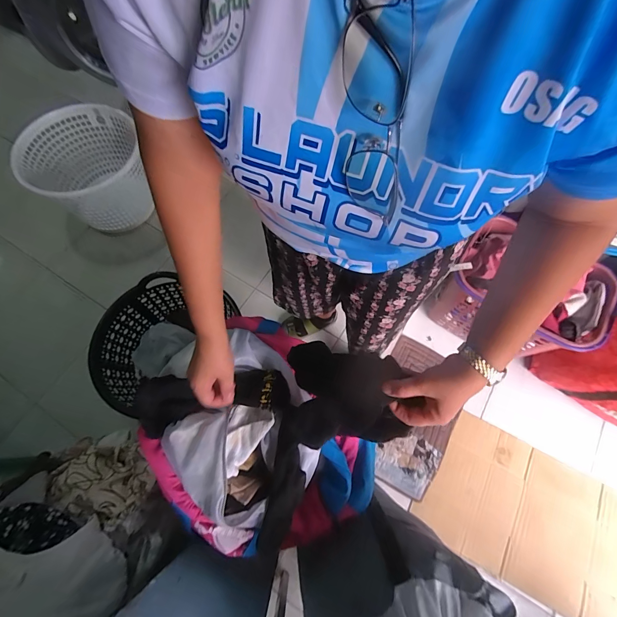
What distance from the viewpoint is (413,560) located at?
53.1 centimetres

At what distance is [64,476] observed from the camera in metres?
0.652

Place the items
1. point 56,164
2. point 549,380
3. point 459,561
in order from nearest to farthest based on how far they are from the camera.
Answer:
point 459,561 < point 549,380 < point 56,164

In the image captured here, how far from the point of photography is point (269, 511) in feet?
1.809

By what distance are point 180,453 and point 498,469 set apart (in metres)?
1.124

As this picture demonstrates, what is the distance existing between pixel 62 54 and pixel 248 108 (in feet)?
4.994

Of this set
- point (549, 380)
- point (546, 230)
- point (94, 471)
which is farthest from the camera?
point (549, 380)

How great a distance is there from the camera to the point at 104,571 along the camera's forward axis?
0.593 m

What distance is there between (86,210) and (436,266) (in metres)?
1.355

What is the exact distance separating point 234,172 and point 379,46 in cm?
14.3

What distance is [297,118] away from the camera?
0.740ft

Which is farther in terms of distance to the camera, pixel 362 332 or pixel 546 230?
pixel 362 332

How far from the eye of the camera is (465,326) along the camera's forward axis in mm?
1194

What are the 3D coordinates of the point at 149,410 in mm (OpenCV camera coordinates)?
(-274, 176, 569)

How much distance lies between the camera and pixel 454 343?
129.7cm

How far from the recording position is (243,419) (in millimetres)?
588

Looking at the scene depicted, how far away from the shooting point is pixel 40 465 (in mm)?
714

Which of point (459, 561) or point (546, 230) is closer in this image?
point (546, 230)

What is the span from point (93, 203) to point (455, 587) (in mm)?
1563

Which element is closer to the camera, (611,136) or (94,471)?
(611,136)

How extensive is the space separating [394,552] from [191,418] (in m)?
0.408

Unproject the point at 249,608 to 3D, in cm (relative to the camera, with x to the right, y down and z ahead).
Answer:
(-9.5, 48.0, 53.3)

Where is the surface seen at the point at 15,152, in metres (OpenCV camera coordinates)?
(-1.069, -0.570, 1.185)
